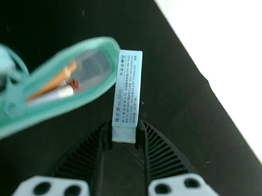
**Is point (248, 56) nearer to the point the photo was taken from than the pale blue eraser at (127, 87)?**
nope

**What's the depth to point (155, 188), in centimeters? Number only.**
7.5

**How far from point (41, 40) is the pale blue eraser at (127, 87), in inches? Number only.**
11.1

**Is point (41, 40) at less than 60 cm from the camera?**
yep

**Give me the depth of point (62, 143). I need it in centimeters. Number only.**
33.2

